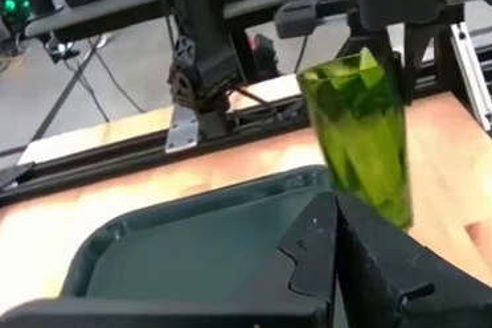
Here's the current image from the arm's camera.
Which direction and how far sideways to align the fingertips with the translucent green cup at 365,138?
[1] right: 4cm [2] left: 4cm
1
Still short of the translucent green cup at 365,138 after the jaws advance 53cm straight ahead?
[1] Yes [2] No
2
